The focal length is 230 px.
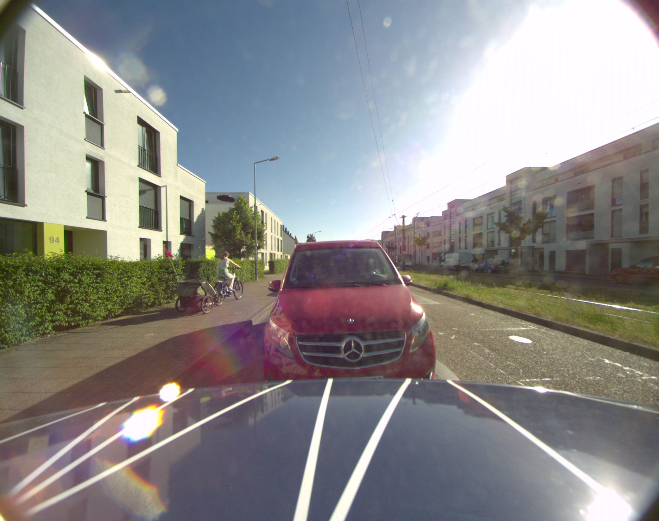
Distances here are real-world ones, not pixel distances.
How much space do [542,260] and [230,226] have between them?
35.7 m

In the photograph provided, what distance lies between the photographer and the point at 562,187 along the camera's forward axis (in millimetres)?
25054

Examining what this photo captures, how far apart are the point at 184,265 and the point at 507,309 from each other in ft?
36.9

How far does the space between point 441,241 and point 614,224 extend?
36.9 m

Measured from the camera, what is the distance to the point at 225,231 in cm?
1614

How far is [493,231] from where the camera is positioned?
116 feet

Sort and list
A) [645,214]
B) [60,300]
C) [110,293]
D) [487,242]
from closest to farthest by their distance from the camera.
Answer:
[60,300]
[110,293]
[645,214]
[487,242]

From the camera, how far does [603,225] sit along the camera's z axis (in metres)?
21.3

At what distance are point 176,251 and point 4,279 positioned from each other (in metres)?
10.6

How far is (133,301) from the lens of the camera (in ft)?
20.1

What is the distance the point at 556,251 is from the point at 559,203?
5.20 m

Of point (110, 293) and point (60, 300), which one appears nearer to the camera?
point (60, 300)

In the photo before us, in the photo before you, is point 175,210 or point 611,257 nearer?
point 175,210

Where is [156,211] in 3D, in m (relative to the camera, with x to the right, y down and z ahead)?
(-9.11, -2.70, 12.11)

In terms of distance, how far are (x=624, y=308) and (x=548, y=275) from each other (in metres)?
16.5

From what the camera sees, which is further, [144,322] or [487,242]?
[487,242]

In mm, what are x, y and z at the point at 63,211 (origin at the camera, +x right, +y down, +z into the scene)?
(-8933, -1733, 7739)

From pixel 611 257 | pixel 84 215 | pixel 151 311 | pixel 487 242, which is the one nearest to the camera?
pixel 151 311

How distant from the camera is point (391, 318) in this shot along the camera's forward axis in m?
2.43

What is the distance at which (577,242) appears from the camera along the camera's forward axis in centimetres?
2353

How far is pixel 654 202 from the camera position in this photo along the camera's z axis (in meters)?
18.0

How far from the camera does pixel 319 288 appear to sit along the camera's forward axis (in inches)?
160

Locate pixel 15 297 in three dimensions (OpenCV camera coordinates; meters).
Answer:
(-5.19, 0.56, 3.81)
